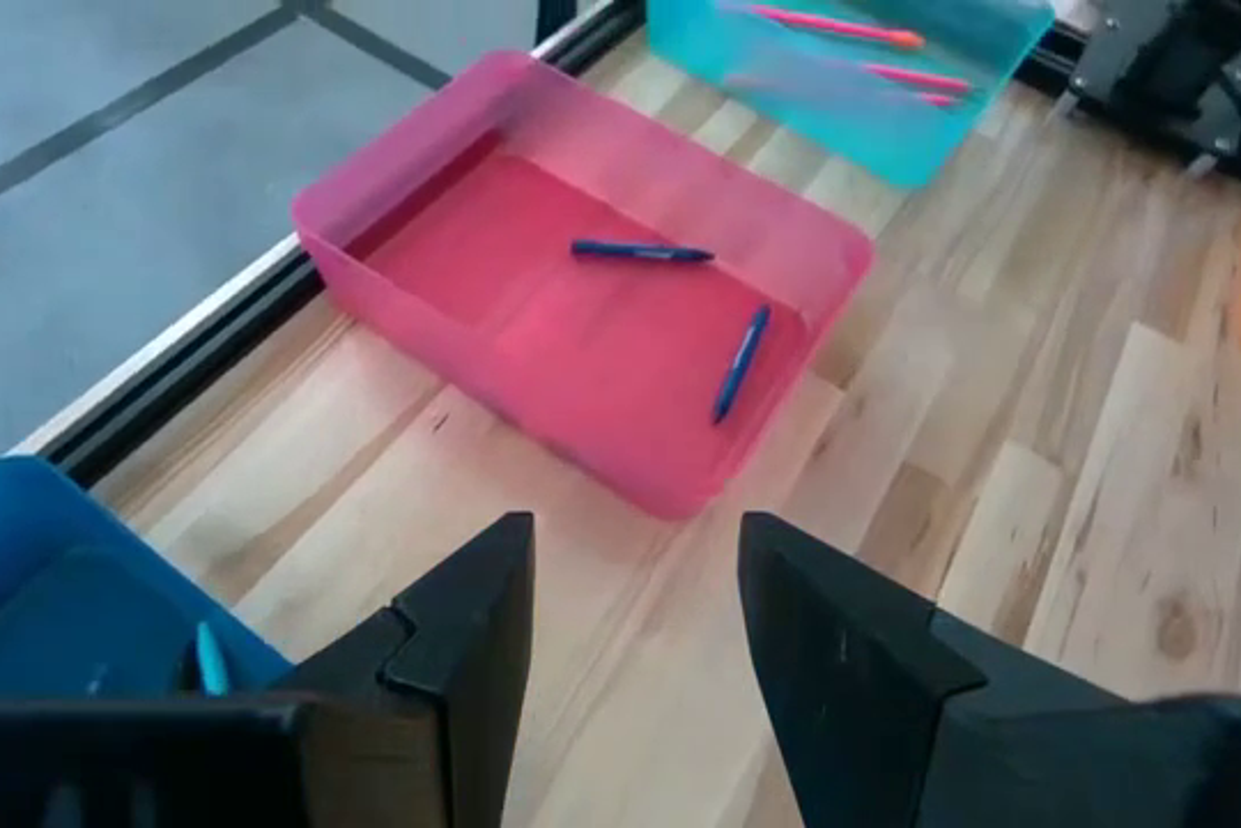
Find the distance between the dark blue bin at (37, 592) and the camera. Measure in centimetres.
approx. 32.5 cm

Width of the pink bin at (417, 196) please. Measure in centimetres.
approx. 26.8 cm

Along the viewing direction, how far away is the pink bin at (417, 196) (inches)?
approx. 17.9 in

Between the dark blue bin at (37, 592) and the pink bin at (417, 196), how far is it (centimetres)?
approx. 28.5 cm

